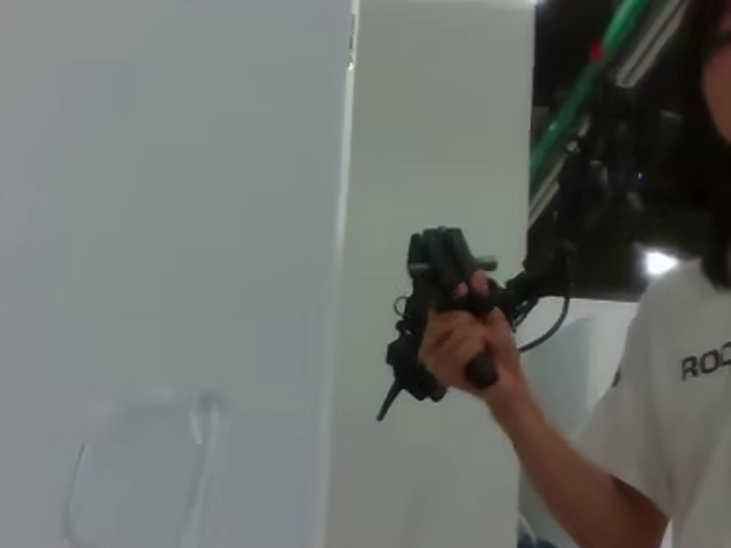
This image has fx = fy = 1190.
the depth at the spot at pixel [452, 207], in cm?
213.5 cm
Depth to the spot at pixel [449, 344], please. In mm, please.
1097 mm
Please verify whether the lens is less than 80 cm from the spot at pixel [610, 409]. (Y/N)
N
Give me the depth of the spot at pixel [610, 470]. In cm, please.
117.3 cm
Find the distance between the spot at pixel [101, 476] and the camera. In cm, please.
83.5 cm
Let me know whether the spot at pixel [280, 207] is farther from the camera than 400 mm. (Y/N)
Y
